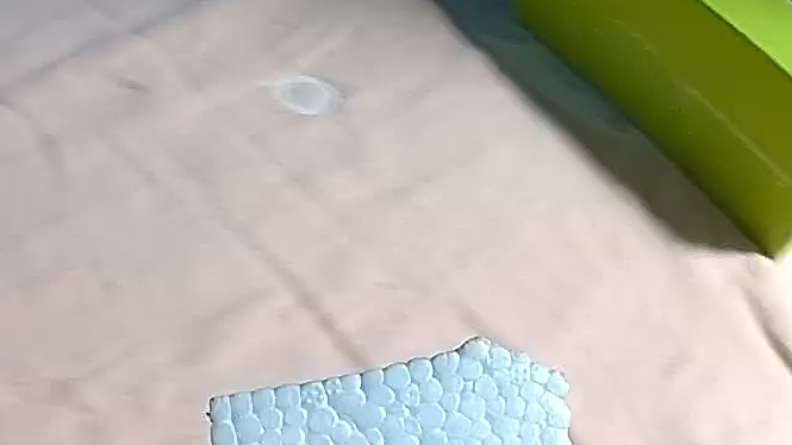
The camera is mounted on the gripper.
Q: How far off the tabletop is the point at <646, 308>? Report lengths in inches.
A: Approximately 0.0 in.
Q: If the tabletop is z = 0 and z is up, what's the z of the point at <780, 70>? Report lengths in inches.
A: Approximately 3.3 in.
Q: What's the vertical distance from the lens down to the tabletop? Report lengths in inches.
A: Approximately 8.7 in.
